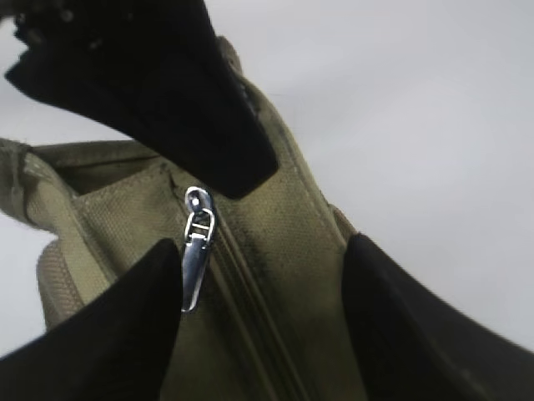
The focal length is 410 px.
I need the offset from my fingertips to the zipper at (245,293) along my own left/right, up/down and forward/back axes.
left by 0.6 centimetres, down by 2.0 centimetres and forward by 1.5 centimetres
